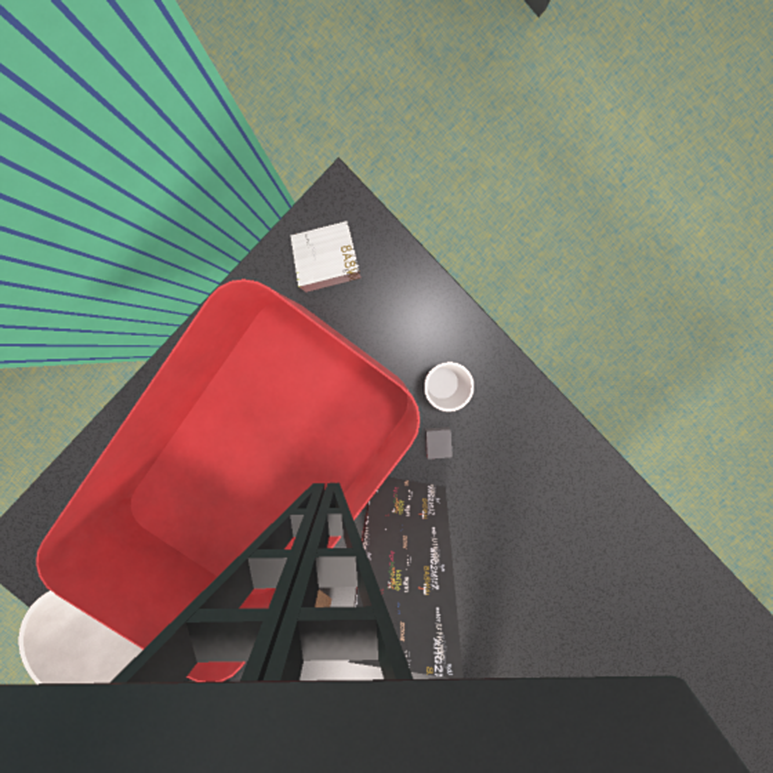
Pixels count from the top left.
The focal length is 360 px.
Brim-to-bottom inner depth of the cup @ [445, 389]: 44 millimetres
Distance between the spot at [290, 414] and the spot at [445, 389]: 193 millimetres
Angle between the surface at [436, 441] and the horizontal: 0 deg
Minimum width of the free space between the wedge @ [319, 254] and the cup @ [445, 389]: 134 millimetres
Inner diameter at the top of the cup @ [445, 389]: 50 millimetres
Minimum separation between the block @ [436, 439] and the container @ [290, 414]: 30 millimetres
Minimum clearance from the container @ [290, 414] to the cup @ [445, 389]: 16 millimetres
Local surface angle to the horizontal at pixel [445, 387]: 1 deg
